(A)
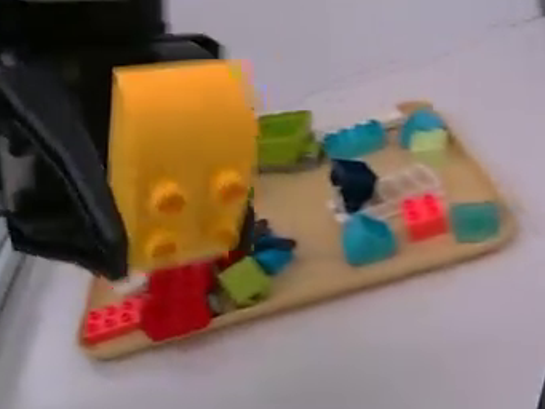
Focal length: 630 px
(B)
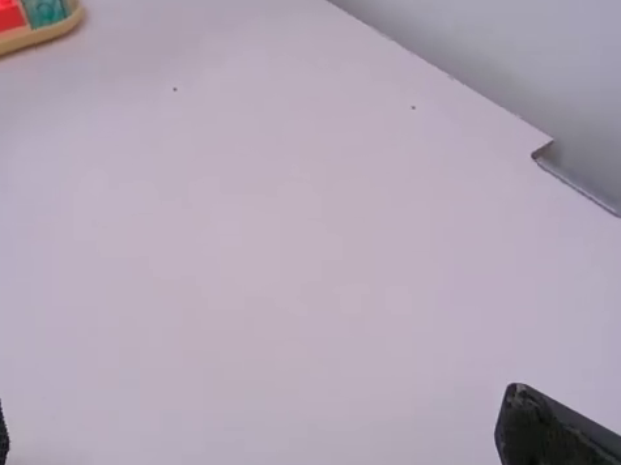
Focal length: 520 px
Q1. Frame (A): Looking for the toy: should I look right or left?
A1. right

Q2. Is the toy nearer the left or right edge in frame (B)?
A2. left

